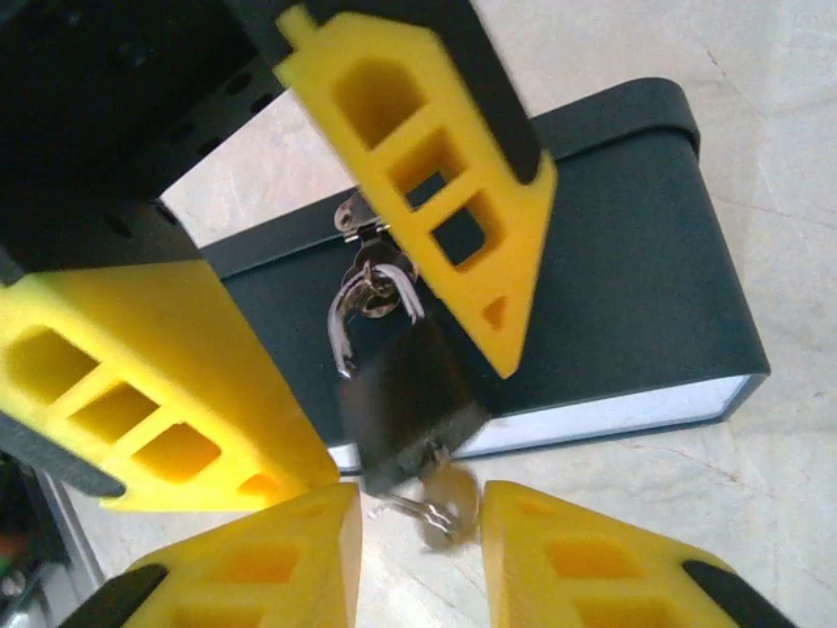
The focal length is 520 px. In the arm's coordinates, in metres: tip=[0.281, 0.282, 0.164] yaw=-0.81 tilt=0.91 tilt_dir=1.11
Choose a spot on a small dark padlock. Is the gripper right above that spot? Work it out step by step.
Small dark padlock: at (406, 393)
Where the gripper would land: (449, 510)
Offset right in the picture ~ -0.006 m
Offset up in the picture ~ 0.024 m
Picture right, in the arm's axes = (cos(yaw), sin(yaw)) = (cos(-0.81), sin(-0.81)) = (0.689, -0.724)
Picture up, in the arm's axes = (-sin(yaw), cos(yaw)) = (0.724, 0.689)
Move = offset right * picture right + offset up * picture up = -0.006 * (0.689, -0.724) + 0.024 * (0.724, 0.689) = (0.013, 0.021) m
New position = tip + move = (0.281, 0.282) + (0.013, 0.021) = (0.294, 0.303) m
Distance to move = sqrt(0.013**2 + 0.021**2) = 0.025 m
Lined up (within 0.02 m)? 0.025 >= 0.02, so no
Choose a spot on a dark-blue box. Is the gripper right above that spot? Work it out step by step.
Dark-blue box: at (615, 262)
Where the gripper would land: (449, 510)
Offset right in the picture ~ 0.039 m
Offset up in the picture ~ 0.053 m
Picture right, in the arm's axes = (cos(yaw), sin(yaw)) = (cos(-0.81), sin(-0.81)) = (0.689, -0.724)
Picture up, in the arm's axes = (-sin(yaw), cos(yaw)) = (0.724, 0.689)
Move = offset right * picture right + offset up * picture up = 0.039 * (0.689, -0.724) + 0.053 * (0.724, 0.689) = (0.065, 0.008) m
New position = tip + move = (0.281, 0.282) + (0.065, 0.008) = (0.346, 0.290) m
Distance to move = sqrt(0.065**2 + 0.008**2) = 0.065 m
Lined up (within 0.02 m)? 0.065 >= 0.02, so no
